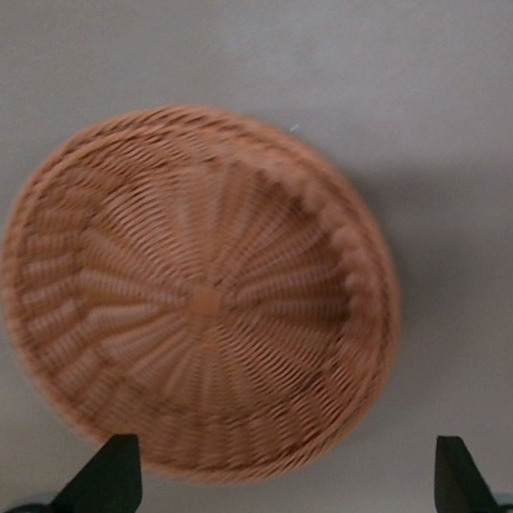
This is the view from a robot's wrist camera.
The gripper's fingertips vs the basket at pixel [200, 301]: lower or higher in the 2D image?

lower

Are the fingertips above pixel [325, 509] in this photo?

yes

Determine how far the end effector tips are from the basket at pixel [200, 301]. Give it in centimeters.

26.3 cm

